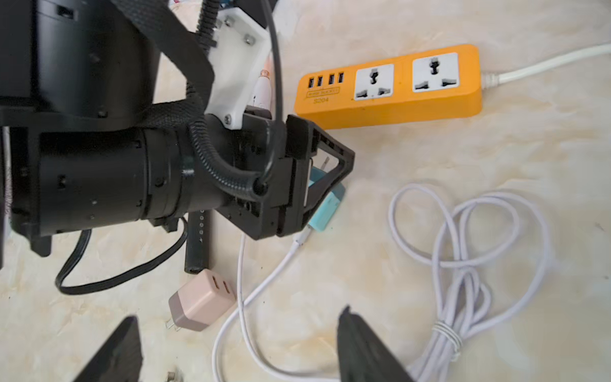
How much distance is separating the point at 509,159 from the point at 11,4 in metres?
0.315

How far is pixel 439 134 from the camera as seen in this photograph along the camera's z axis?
0.315 meters

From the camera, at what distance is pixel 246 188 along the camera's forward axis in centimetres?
17.4

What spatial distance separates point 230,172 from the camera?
0.172 m

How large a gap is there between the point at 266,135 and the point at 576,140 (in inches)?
8.99

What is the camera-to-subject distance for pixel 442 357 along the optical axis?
0.845ft

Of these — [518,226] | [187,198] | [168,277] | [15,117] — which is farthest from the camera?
[168,277]

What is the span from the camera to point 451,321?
10.35 inches

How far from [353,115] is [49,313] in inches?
17.37

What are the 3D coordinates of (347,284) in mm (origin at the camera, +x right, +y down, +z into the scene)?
(29, 68, 295)

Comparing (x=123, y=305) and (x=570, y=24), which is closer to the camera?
(x=570, y=24)

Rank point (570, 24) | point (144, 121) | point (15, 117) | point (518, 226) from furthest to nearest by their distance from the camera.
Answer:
1. point (570, 24)
2. point (518, 226)
3. point (144, 121)
4. point (15, 117)

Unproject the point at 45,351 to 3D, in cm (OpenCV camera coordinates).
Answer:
(-31.8, 18.4, 38.8)

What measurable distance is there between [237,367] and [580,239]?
259mm

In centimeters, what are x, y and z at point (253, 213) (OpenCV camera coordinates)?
(-3.0, 1.1, 19.0)

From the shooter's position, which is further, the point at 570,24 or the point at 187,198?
the point at 570,24

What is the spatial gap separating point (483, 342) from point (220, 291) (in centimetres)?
19.1

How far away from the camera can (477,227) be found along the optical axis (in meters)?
0.280

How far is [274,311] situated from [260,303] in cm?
1.4

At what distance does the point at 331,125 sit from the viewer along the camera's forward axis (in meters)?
0.350

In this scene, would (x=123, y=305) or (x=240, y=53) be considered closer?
(x=240, y=53)

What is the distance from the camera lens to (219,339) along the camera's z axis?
0.314 meters

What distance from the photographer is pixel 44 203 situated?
0.120 m
